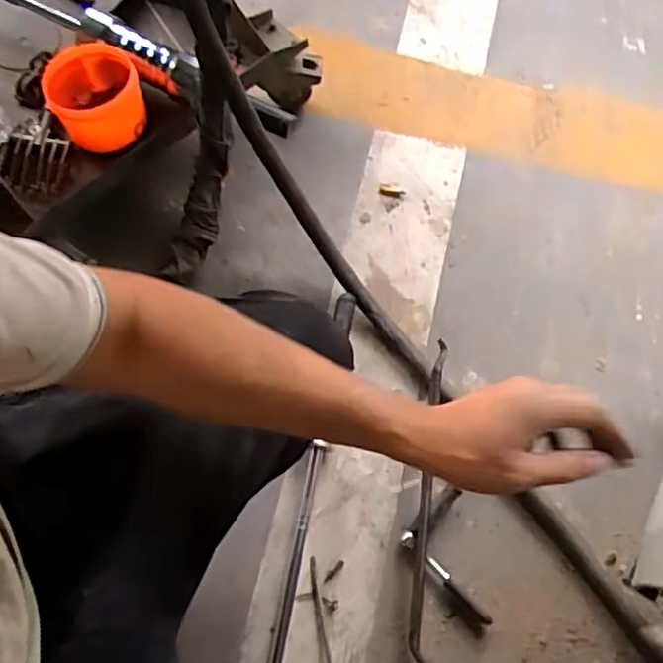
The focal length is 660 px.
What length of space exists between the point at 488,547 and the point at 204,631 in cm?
36.2

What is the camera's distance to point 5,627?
1.469 feet

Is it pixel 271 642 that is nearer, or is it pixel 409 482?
pixel 271 642

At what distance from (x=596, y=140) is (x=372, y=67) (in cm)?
37.3

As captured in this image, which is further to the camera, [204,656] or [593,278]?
[593,278]

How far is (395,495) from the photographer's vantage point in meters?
0.849

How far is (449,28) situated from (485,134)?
0.202 meters

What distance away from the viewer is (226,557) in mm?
794

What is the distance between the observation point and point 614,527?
843mm

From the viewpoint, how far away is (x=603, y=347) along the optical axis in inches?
37.08

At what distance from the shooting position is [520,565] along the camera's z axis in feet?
2.732

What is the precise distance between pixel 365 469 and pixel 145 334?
49.2cm

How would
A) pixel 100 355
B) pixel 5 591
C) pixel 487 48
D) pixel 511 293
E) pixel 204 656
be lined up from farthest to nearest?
1. pixel 487 48
2. pixel 511 293
3. pixel 204 656
4. pixel 5 591
5. pixel 100 355

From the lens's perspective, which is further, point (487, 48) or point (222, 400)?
point (487, 48)

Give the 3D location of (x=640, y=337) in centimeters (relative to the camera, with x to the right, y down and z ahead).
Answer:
(44.5, 0.9, 94.6)

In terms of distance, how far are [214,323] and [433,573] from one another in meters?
0.519

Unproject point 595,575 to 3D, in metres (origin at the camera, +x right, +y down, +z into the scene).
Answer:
(0.331, 0.307, 0.825)

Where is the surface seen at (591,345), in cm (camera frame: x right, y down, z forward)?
(37.3, 2.1, 94.3)

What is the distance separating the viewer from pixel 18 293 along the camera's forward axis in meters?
0.340

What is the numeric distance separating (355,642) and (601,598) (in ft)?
1.024

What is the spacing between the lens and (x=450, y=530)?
827mm

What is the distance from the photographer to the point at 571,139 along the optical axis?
3.416 ft

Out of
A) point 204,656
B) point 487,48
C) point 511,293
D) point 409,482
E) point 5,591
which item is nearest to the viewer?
point 5,591
